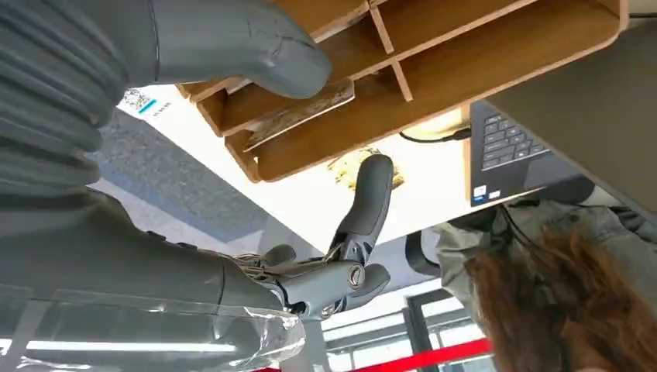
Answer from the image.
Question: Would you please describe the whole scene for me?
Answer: A grey robotic hand reaches in from the left, near a white table that holds a wooden unit with compartments, a crumpled yellowish item and a laptop. A person with long brown hair is at the lower right, and there are windows and a red stripe in the background. The view is tilted, so the room appears to be at an unusual angle.

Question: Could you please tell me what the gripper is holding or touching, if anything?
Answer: The gripper does not appear to be holding anything.

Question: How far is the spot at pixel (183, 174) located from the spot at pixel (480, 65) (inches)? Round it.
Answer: 61

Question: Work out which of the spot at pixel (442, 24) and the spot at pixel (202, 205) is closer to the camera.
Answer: spot at pixel (442, 24)

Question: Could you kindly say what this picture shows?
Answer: It shows a grey robotic hand near a white table with a wooden compartmented unit and a laptop, with a long-haired person close by.

